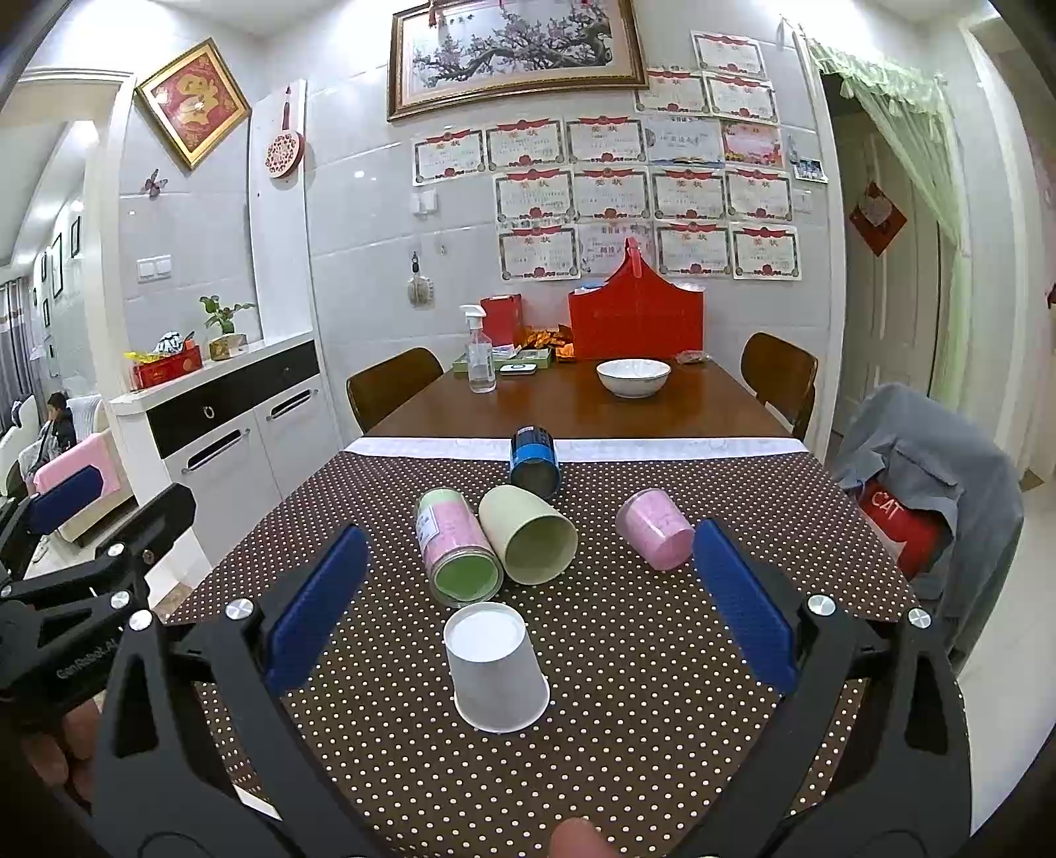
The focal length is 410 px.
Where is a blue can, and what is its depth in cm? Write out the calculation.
Position in the image: (535, 459)
Edge pixels: (509, 463), (558, 463)
Apparent size = 558 - 509 = 49 px
Physical size ≈ 6.2 cm
Distance = focal length · physical size / apparent size = 410 · 6.2 / 49 = 51.9 cm
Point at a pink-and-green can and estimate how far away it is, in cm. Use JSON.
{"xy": [456, 545], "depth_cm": 35.0}
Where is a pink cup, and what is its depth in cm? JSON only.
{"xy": [654, 528], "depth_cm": 37.3}
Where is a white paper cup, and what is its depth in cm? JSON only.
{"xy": [495, 667], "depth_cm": 21.1}
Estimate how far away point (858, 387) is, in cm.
187.5
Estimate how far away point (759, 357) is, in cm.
110.2
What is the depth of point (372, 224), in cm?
140.7
